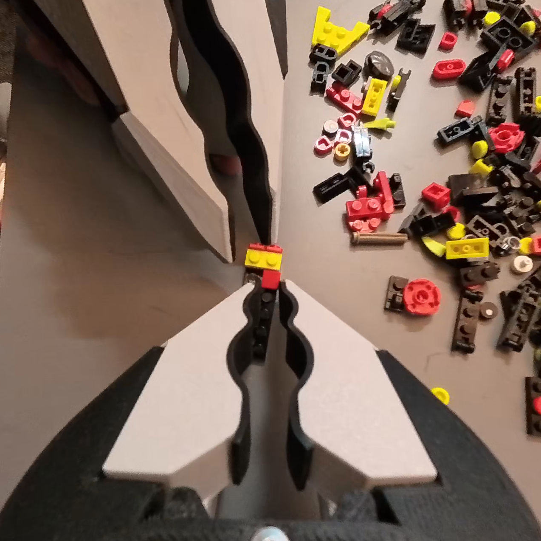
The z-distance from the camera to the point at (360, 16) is 214 mm.
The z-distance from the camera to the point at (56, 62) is 152 mm.
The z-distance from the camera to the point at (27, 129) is 197 mm.
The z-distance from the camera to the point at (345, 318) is 156 mm.
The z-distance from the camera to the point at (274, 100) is 145 mm.
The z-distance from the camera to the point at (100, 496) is 55 mm.
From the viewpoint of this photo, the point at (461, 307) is 152 mm away.
